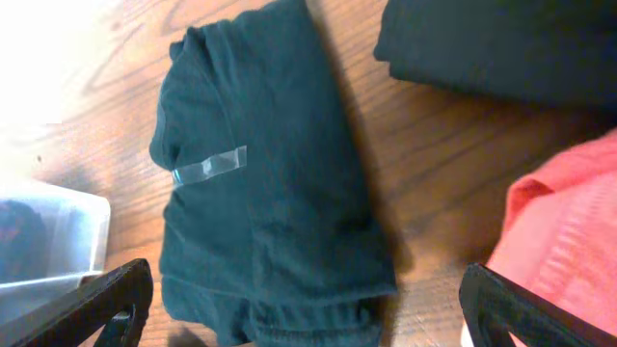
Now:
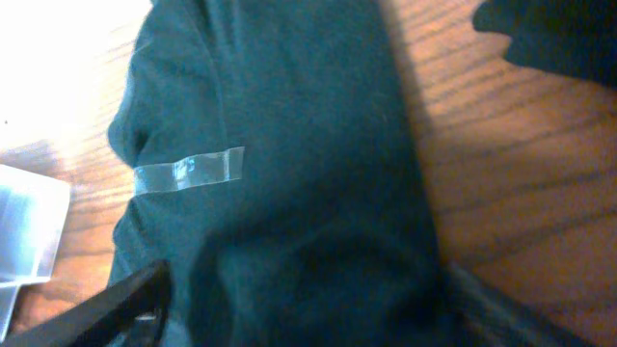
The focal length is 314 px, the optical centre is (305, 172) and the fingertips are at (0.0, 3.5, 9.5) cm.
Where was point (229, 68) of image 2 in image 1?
[230, 98]
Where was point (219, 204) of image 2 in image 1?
[235, 183]
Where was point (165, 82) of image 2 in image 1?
[187, 111]
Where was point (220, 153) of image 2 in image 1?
[231, 151]
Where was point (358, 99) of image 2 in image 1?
[314, 109]
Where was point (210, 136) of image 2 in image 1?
[223, 142]
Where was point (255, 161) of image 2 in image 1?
[254, 153]
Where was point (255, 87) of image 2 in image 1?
[249, 108]
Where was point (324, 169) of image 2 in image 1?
[296, 153]
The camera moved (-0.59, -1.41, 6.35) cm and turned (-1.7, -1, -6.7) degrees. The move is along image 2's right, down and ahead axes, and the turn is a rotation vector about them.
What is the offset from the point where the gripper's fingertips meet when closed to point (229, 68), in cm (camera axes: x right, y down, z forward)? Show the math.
Match in image 1: (230, 98)
Lens distortion: small
Corrected for the turn = (230, 98) rotated by (1.7, 1, 6.7) degrees = (245, 80)
Disparity in x = 245 - 229 = 16 px
Pixels from centre = 245 - 305 = -60 px
Depth = (focal length · move right - pixels from centre · move ahead) / disparity = (314 · (-0.59) - (-60) · 6.35) / 16 = (-185.26 - (-381)) / 16 = 195.74 / 16 = 12.2 cm
Right of the camera = (x - centre x) · depth / focal length = (229 - 305) · 12.2 / 314 = -3.0 cm
Down from the camera = (y - centre y) · depth / focal length = (68 - 172) · 12.2 / 314 = -4.0 cm
From the fingertips = (right, down, depth) - fingertips = (-3.0, -4.0, 12.2) - (0.0, 3.5, 9.5) = (-3.0, -7.5, 2.7) cm
Would the fingertips close on that exact spot? no
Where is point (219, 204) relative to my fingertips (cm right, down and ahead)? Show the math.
Match in image 1: (235, 183)
Lens distortion: small
Corrected for the turn = (235, 183) rotated by (1.7, 1, 6.7) degrees = (240, 166)
Disparity in y = 166 - 204 = -38 px
Pixels from centre = 166 - 172 = -6 px
Depth = (focal length · move down - pixels from centre · move ahead) / disparity = (314 · (-1.41) - (-6) · 6.35) / (-38) = (-442.74 - (-38.1)) / (-38) = -404.64 / (-38) = 10.6 cm
Right of the camera = (x - centre x) · depth / focal length = (219 - 305) · 10.6 / 314 = -2.9 cm
Down from the camera = (y - centre y) · depth / focal length = (204 - 172) · 10.6 / 314 = 1.1 cm
From the fingertips = (right, down, depth) - fingertips = (-2.9, 1.1, 10.6) - (0.0, 3.5, 9.5) = (-2.9, -2.4, 1.1) cm
Would the fingertips close on that exact spot? no
